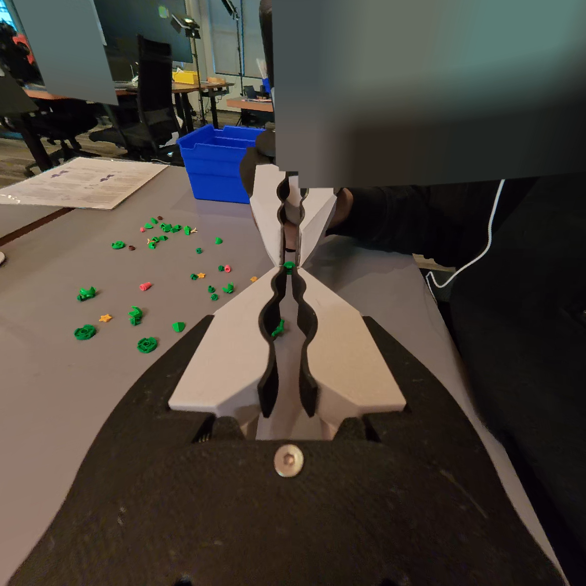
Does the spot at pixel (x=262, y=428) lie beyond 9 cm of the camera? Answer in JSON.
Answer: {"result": true}
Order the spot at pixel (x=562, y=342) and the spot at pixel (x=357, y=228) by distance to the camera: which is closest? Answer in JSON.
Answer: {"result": "spot at pixel (x=562, y=342)"}
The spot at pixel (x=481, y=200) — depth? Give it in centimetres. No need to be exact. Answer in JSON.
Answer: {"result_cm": 31}
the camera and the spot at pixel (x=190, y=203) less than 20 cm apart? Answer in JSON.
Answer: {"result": false}
